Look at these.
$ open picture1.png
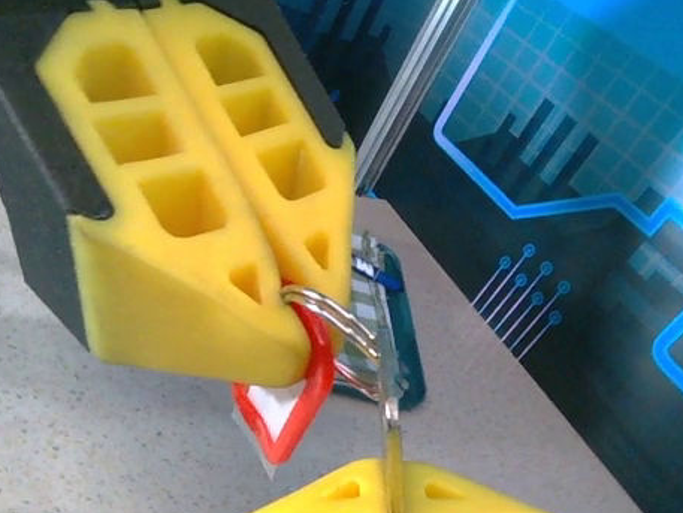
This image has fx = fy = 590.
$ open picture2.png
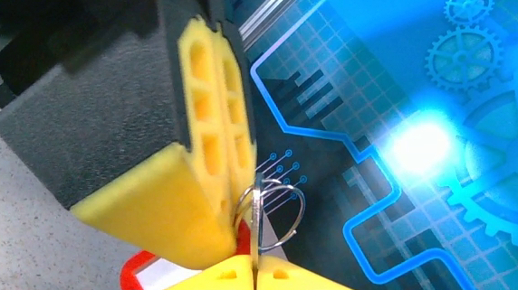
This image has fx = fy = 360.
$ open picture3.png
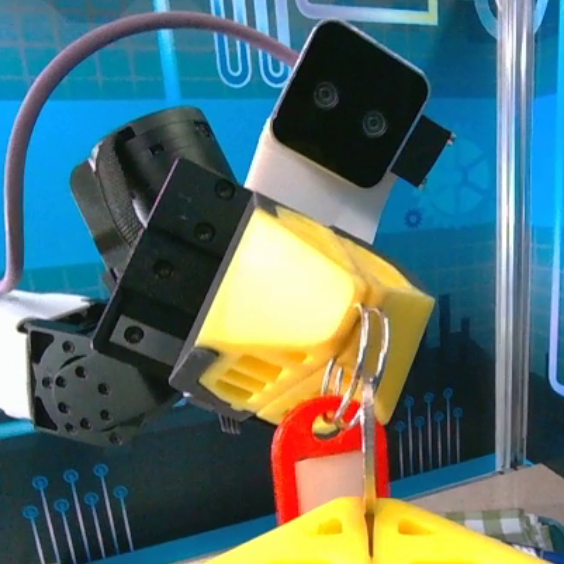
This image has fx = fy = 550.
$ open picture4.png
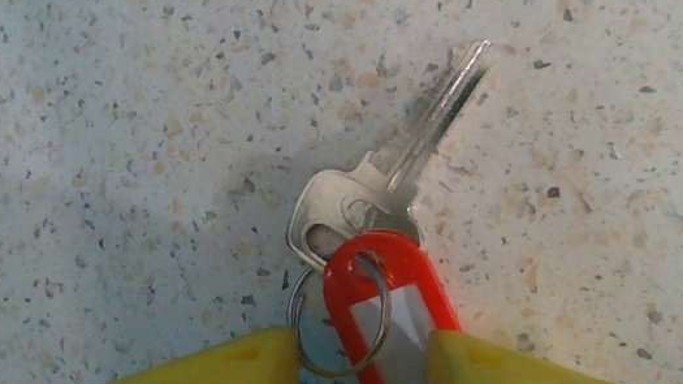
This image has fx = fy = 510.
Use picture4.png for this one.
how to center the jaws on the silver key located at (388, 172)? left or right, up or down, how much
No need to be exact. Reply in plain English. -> 0 inches right and 1 inch up.
